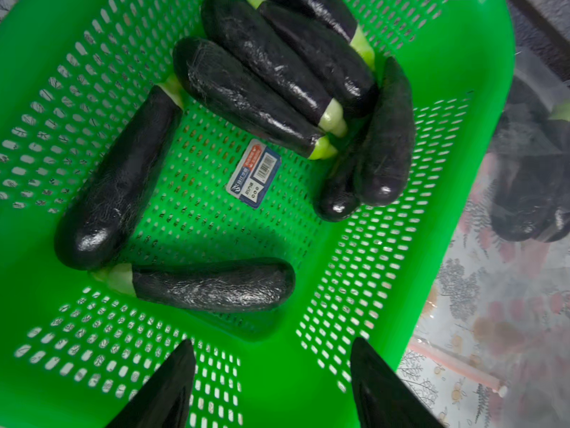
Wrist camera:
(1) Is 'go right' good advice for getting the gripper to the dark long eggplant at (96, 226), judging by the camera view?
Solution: no
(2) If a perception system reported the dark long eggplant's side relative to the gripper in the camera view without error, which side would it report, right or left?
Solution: left
